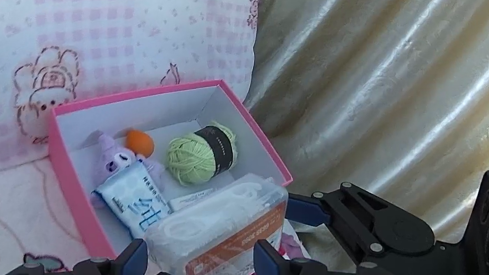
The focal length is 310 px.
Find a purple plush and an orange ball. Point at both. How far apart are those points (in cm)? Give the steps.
Purple plush: pixel (114, 157), depth ≈ 41.3 cm
Orange ball: pixel (139, 142), depth ≈ 45.3 cm
Difference in the image plane ≈ 3.8 cm
Depth difference = 45.3 - 41.3 = 4.0 cm
Straight-line distance = sqrt(difference in the image plane^2 + depth difference^2) = sqrt(3.8^2 + 4.0^2) = 5.5 cm
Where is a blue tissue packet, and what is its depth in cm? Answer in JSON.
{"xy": [134, 200], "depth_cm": 39.1}
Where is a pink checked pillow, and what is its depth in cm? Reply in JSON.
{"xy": [73, 24], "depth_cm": 35.1}
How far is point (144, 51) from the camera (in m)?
0.442
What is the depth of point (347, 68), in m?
0.637
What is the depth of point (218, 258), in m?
0.162
